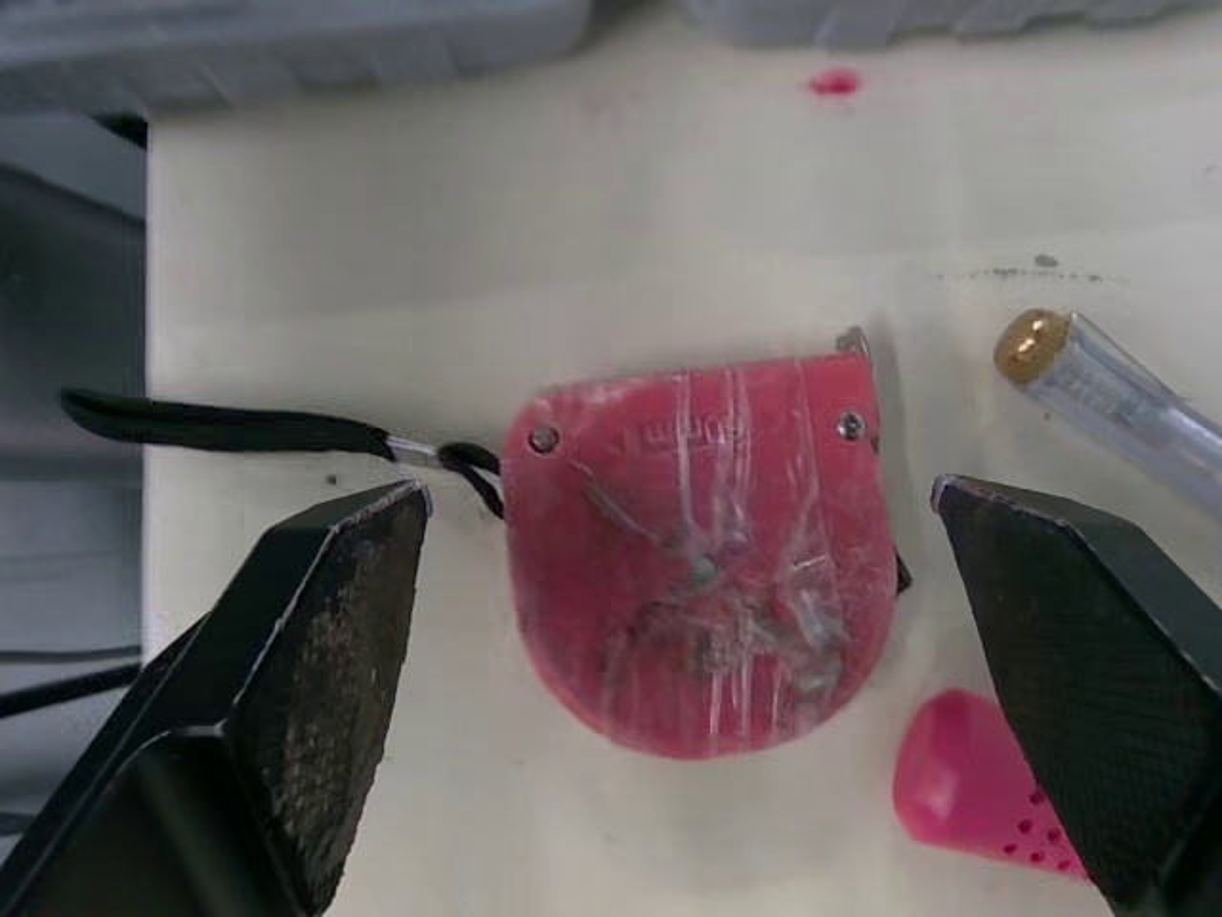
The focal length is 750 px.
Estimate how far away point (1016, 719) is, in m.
0.084
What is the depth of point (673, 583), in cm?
10.4
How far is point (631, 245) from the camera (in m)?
0.126
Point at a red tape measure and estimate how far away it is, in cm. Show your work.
Pixel: (701, 551)
Edge pixels: (682, 372), (727, 755)
Apparent size = √((727 − 682)² + (755 − 372)²) = 386 px
Actual size ≈ 5.4 cm
Distance = focal length × actual size / apparent size = 750 × 5.4 / 386 = 10.5 cm
